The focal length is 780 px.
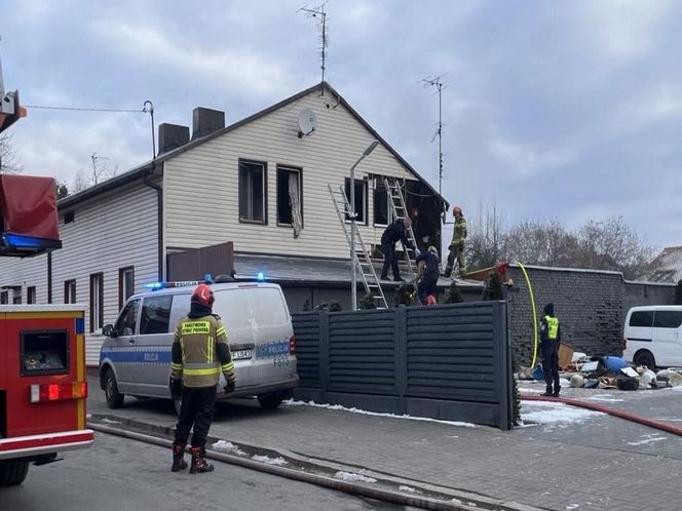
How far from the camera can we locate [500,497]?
7.16 metres

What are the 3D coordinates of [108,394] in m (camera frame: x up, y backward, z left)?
(-2.57, -14.40, 4.29)

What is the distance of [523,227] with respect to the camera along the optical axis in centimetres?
5188

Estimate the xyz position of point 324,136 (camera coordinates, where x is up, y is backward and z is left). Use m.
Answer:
(3.40, -22.36, 0.49)

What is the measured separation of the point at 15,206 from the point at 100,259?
16.4 m

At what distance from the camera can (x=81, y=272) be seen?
77.0ft

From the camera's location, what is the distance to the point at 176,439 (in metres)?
8.55

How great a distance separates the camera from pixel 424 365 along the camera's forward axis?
38.5 feet

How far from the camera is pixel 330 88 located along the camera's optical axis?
74.1 feet

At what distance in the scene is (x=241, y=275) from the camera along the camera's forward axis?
17.8 m

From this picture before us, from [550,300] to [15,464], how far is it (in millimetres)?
18408

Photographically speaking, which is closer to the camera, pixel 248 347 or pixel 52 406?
pixel 52 406

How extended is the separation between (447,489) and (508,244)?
44.4 m

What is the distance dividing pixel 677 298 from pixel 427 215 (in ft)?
33.3

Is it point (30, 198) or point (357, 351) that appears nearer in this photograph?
point (30, 198)

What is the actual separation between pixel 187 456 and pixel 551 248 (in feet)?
142

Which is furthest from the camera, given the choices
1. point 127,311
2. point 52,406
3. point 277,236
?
point 277,236

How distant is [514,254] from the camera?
49781 mm

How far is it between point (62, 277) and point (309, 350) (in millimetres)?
13651

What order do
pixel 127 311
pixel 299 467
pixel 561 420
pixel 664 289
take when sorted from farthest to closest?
pixel 664 289, pixel 127 311, pixel 561 420, pixel 299 467

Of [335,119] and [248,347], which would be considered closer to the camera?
[248,347]

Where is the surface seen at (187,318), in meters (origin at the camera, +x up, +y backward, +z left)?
(-0.70, -8.62, 1.70)

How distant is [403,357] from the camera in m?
12.1
